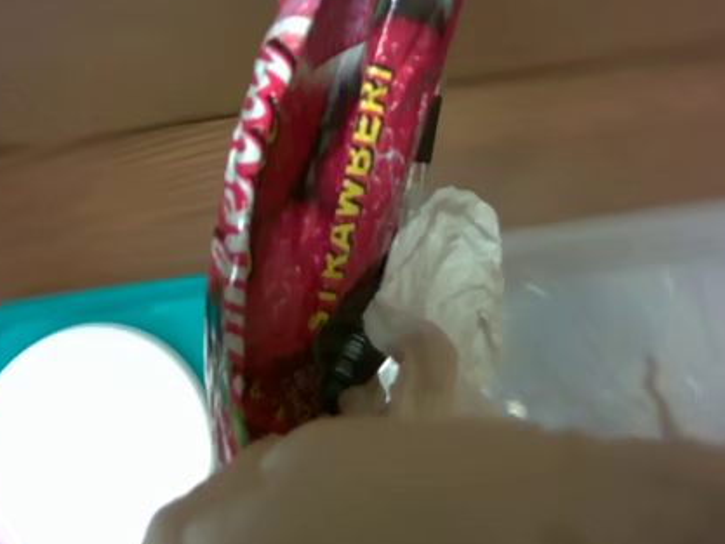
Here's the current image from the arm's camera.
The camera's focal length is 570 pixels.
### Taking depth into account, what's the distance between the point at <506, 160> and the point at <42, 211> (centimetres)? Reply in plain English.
distance from the point at <506, 160> to the point at <42, 211> is roughly 37.2 centimetres

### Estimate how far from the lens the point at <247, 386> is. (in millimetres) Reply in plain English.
In camera coordinates, the point at <247, 386> has a depth of 109 millimetres.

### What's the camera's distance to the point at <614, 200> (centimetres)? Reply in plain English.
The point at <614, 200> lies at roughly 40.1 centimetres from the camera.

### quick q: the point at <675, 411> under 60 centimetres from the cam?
Yep

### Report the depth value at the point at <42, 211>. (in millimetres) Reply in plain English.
From where the picture was taken, the point at <42, 211> is about 449 millimetres away.

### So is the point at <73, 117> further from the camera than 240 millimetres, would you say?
Yep

